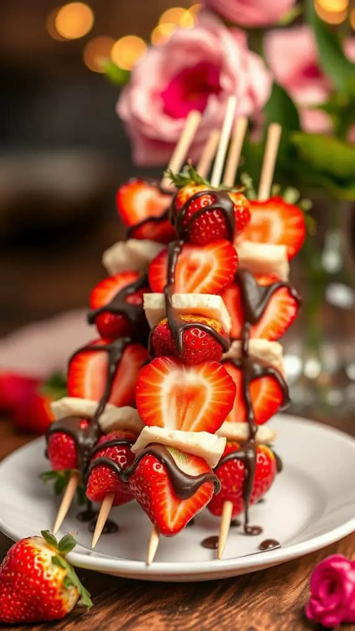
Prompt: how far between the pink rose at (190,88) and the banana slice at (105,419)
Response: Approx. 206 millimetres.

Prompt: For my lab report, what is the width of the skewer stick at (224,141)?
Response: Approx. 4 millimetres.

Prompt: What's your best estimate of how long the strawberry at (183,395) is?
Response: Approx. 37 millimetres.

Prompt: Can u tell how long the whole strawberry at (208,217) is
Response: Approx. 35 millimetres.

